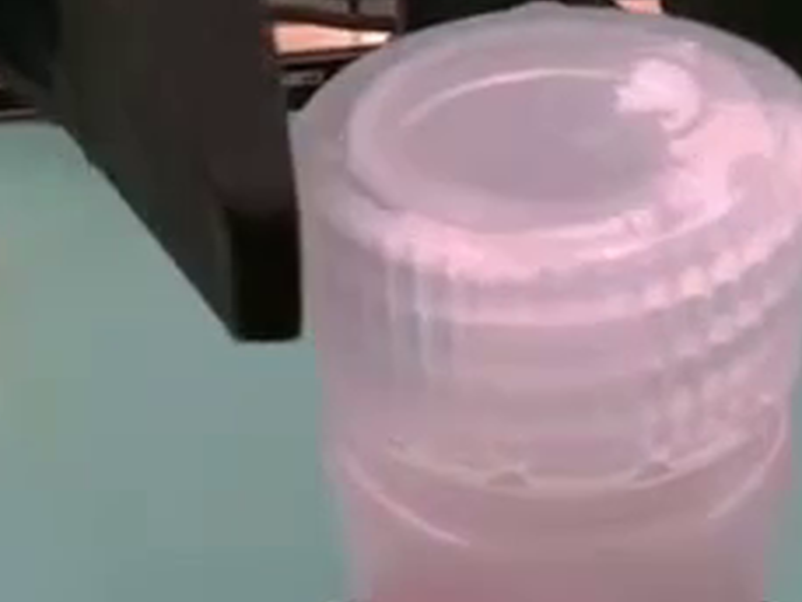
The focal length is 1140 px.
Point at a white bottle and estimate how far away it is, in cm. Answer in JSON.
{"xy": [562, 162], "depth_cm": 6.7}
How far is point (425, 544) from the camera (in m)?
0.075
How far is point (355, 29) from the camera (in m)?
0.553
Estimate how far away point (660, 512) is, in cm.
7.1
